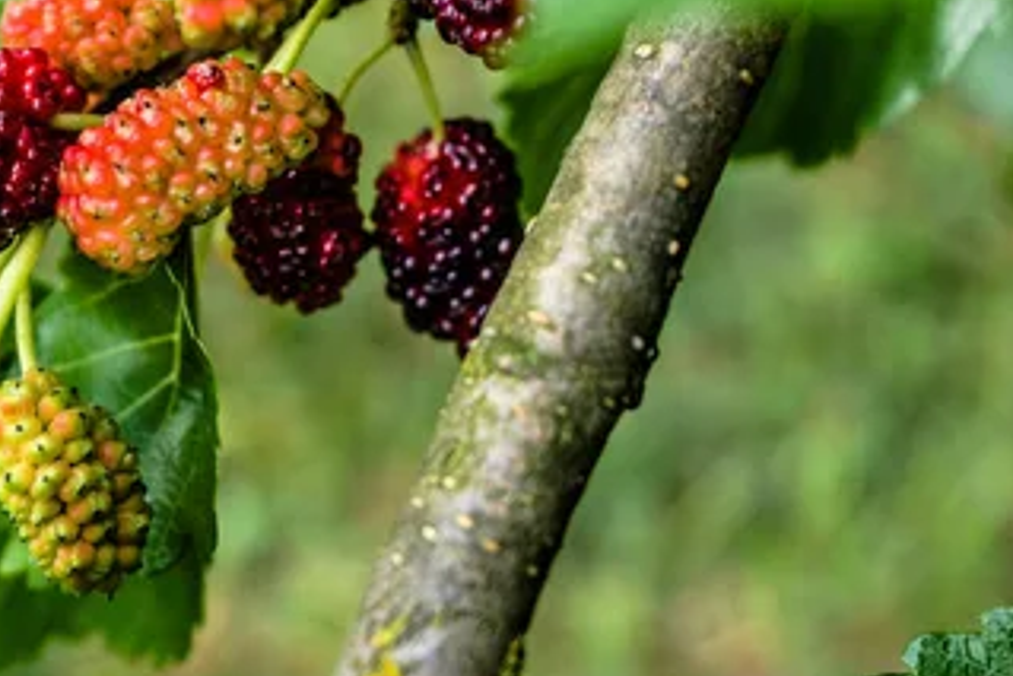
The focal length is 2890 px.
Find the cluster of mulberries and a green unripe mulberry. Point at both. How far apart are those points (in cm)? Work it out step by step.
Cluster of mulberries: at (169, 141), depth ≈ 21.1 cm
Green unripe mulberry: at (65, 480), depth ≈ 20.7 cm
Offset in the image plane ≈ 2.5 cm
Depth offset = 21.1 - 20.7 = 0.4 cm
Straight-line distance = √(offset in the image plane² + depth offset²) = √(2.5² + 0.4²) = 2.5 cm
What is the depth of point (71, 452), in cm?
20.7
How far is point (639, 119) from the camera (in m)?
0.190
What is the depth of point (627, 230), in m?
0.185
